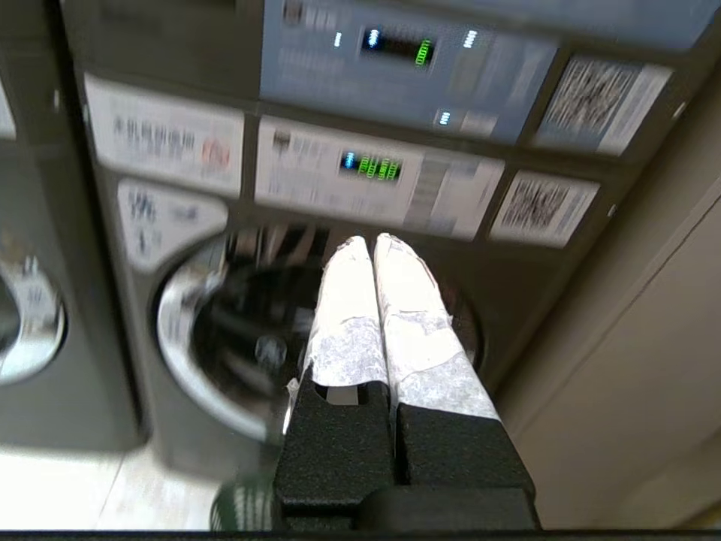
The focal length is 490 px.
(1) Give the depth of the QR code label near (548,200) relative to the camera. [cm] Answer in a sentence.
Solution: The QR code label near (548,200) has a depth from the camera of 58.4 cm.
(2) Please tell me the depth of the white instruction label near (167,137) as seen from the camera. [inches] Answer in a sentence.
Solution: The white instruction label near (167,137) appears at a camera distance of 22.4 in.
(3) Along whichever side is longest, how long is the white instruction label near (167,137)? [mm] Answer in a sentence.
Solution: Measured end to end, the white instruction label near (167,137) is approximately 184 mm.
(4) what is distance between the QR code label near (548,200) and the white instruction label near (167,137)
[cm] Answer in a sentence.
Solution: distance from the QR code label near (548,200) to the white instruction label near (167,137) is roughly 45.6 cm
